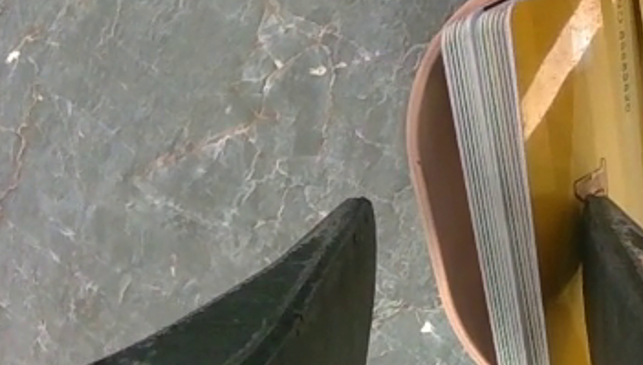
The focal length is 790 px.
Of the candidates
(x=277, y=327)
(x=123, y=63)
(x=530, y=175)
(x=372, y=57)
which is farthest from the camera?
(x=123, y=63)

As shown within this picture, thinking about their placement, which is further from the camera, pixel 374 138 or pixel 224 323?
pixel 374 138

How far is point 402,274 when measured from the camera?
0.224 meters

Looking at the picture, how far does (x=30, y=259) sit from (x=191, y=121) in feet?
0.286

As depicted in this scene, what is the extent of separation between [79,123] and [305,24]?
0.084 m

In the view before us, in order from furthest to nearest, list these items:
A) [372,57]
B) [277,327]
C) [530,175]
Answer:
[372,57]
[530,175]
[277,327]

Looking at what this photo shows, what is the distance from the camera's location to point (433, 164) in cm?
15.4

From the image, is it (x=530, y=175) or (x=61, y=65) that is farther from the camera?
(x=61, y=65)

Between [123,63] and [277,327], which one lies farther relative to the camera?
[123,63]

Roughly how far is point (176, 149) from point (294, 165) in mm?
37

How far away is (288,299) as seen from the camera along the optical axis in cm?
9.7

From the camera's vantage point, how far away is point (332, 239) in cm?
11.8

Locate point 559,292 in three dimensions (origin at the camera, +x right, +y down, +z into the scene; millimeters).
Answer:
(45, 21, 148)

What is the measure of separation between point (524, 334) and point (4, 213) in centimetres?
19.3

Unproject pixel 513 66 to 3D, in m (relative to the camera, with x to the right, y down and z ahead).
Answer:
(0.033, -0.019, 0.130)

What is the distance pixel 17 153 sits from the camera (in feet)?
0.880

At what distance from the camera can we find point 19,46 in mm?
251

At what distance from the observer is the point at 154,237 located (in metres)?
0.258

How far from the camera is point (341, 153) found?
0.712 ft

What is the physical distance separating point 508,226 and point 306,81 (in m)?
0.088

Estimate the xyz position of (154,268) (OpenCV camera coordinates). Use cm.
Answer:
(-4.9, 2.6, 26.4)

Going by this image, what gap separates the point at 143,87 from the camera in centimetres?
23.7

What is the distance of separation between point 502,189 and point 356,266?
0.106ft
